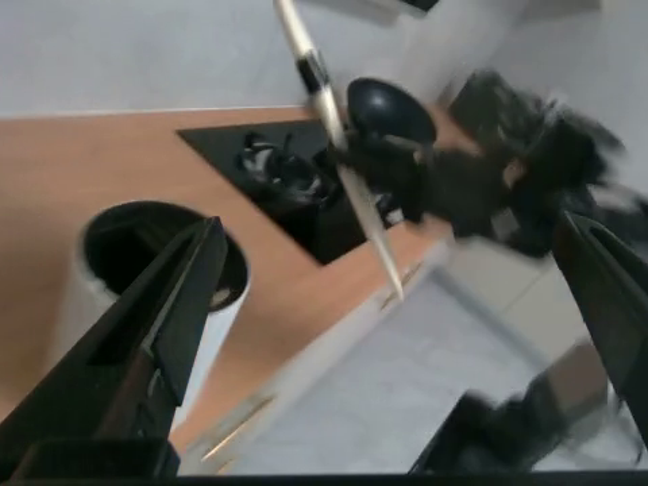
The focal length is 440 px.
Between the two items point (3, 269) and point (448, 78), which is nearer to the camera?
point (3, 269)

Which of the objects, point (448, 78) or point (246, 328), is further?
point (448, 78)

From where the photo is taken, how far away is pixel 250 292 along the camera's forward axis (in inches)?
26.02

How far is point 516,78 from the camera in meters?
2.067

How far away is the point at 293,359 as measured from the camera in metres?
0.614

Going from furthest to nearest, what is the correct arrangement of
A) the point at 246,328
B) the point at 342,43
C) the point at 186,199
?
1. the point at 342,43
2. the point at 186,199
3. the point at 246,328

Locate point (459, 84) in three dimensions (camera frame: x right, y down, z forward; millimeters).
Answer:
(654, -765, 2080)

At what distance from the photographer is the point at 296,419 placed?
1476mm

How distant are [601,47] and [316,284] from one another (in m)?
1.903

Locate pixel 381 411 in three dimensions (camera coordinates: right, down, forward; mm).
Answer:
(222, 651, 1674)

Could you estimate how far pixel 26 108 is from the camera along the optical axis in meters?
0.718

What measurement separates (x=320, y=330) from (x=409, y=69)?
4.202 ft

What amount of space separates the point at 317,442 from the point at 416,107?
1.119 meters

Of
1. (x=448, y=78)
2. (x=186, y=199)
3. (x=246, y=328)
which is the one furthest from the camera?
(x=448, y=78)

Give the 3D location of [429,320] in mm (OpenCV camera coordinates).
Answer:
(532, 392, 2172)

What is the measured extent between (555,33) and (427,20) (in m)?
0.871

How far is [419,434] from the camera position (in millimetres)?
1676

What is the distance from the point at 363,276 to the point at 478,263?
1.517 metres

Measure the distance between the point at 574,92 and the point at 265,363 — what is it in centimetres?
203.3

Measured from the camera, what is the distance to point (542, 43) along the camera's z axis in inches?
77.93

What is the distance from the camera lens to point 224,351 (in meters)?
0.560

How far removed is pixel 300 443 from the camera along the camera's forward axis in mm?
1432

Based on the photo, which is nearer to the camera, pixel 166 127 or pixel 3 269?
pixel 3 269
